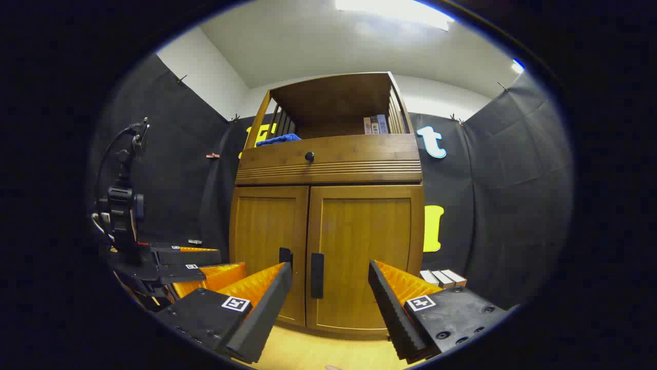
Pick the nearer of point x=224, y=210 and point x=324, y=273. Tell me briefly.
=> Closer: point x=324, y=273
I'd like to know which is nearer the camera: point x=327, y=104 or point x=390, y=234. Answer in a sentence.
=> Pretty sure it's point x=390, y=234.
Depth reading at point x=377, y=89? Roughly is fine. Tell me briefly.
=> 61 centimetres, roughly.
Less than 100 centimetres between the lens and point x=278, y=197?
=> Yep.
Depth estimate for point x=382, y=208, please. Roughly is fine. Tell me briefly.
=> 36 centimetres, roughly.
